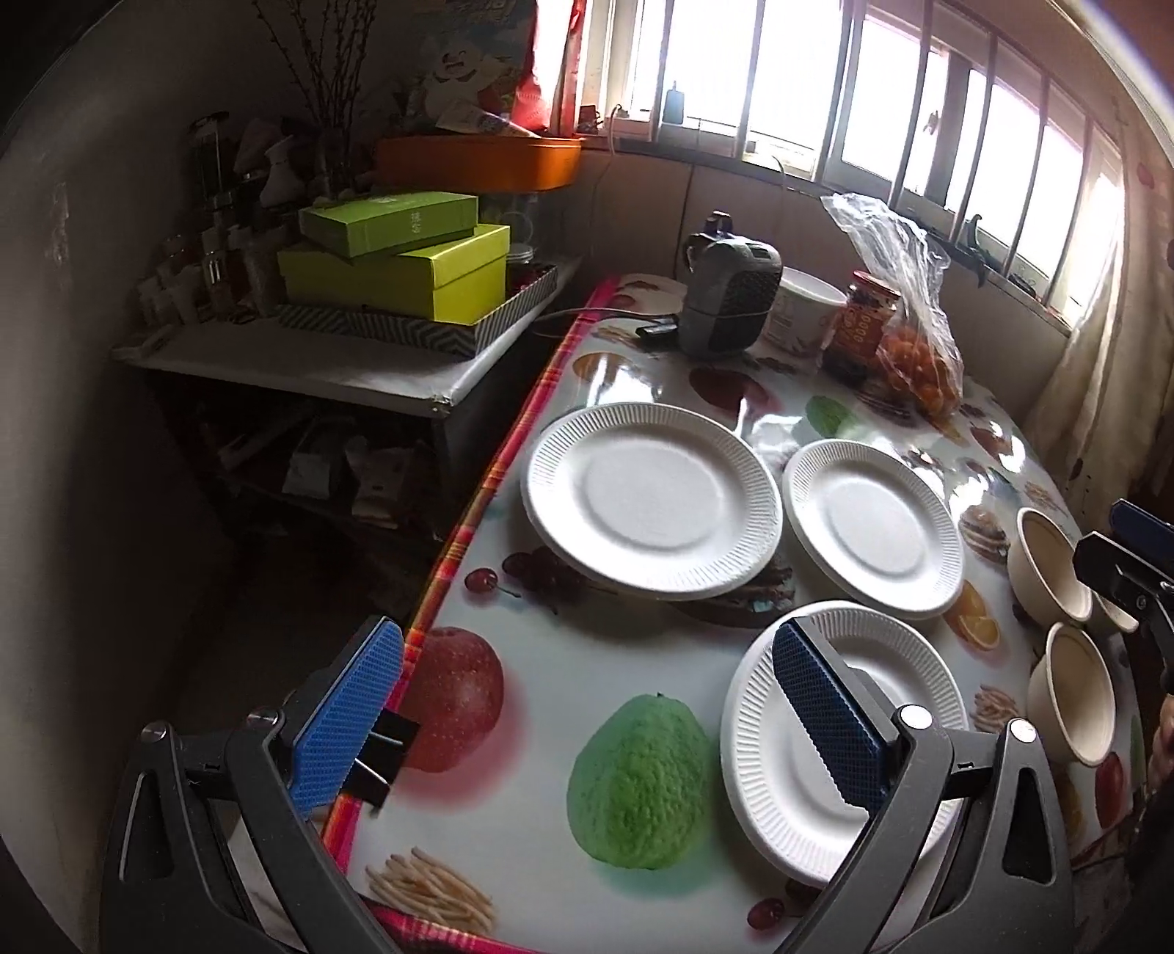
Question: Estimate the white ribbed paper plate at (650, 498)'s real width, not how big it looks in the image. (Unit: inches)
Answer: 6.8 inches

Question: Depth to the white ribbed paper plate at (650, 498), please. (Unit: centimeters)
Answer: 30.5 centimeters

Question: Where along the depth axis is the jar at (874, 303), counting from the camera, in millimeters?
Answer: 406 millimeters

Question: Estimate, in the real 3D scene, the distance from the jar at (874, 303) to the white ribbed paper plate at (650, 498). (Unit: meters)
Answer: 0.377 meters

